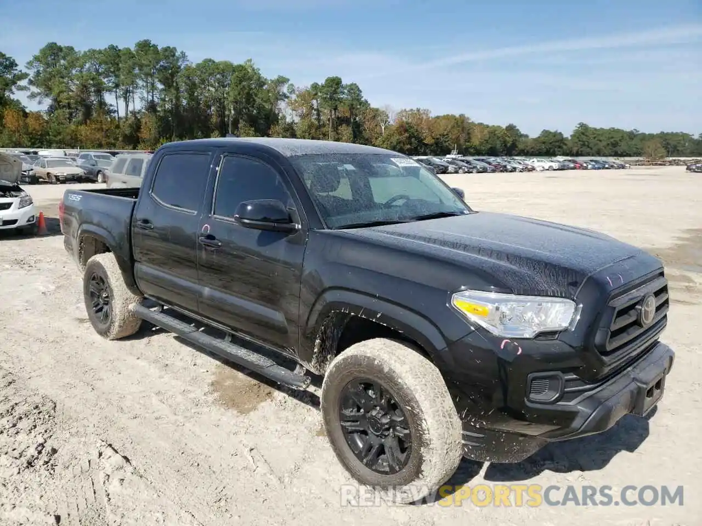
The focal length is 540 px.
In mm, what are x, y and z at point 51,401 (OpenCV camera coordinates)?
(-2238, 1040, 4039)

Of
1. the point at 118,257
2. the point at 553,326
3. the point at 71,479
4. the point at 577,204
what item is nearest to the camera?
the point at 553,326

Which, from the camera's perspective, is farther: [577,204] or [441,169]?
[441,169]

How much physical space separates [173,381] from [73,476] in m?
1.40

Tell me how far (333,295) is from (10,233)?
1200 centimetres

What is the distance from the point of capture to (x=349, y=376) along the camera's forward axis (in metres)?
2.97

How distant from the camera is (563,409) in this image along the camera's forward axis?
98.9 inches

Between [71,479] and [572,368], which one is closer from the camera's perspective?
[572,368]

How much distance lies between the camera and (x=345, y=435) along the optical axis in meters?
3.12

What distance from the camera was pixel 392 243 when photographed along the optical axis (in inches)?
117

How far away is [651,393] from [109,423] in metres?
3.42

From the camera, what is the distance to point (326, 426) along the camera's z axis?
319 cm

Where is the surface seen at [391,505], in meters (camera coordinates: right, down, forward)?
(0.22, 1.33, 2.96)

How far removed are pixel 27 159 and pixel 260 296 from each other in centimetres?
3270

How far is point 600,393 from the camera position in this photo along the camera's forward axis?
2637mm

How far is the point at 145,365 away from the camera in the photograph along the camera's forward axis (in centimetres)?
479

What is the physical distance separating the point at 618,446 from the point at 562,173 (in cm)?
6232

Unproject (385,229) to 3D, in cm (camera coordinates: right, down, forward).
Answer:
(21, -21, 331)

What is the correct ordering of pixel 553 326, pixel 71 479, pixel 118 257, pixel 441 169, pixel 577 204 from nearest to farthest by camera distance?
pixel 553 326 < pixel 71 479 < pixel 118 257 < pixel 577 204 < pixel 441 169

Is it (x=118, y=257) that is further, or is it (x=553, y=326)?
(x=118, y=257)

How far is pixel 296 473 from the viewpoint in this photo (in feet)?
10.6

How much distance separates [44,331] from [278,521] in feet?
13.2

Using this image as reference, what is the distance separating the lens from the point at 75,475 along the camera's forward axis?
3135 millimetres
